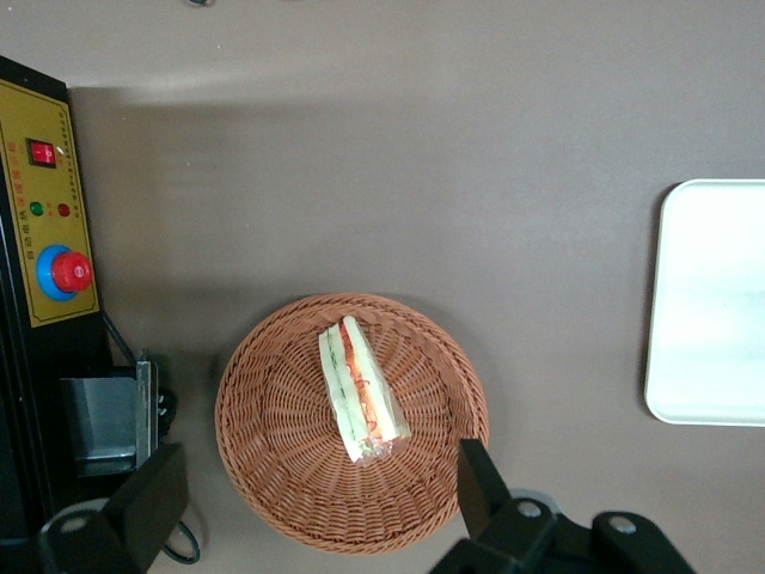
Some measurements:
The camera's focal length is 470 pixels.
Imagine showing someone this image flipped left-to-right; which object would they see farther right, the red button @ x=73, y=273 or the sandwich @ x=360, y=389?
Answer:
the red button
If you rotated the image a full 360 degrees, which side of the red button @ x=73, y=273 would the sandwich @ x=360, y=389 be on, right or left?
Answer:
right
